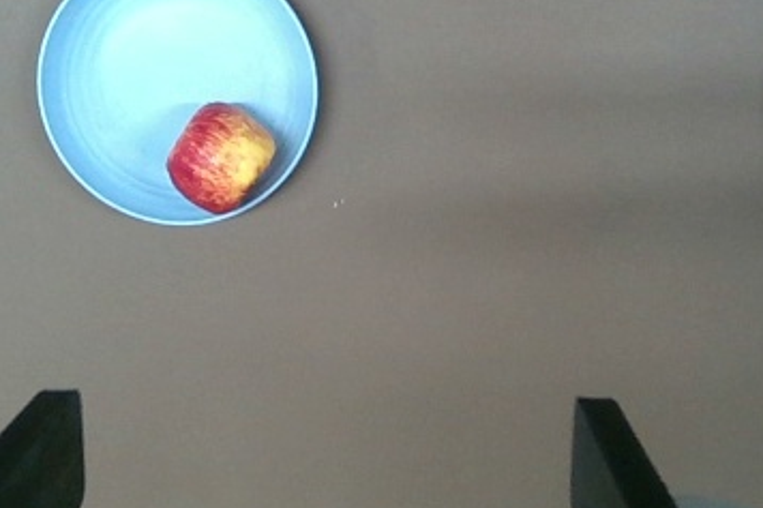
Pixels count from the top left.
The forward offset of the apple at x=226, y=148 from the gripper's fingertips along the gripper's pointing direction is 38.6 cm.
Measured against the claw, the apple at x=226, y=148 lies left.
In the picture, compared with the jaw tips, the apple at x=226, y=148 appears higher.
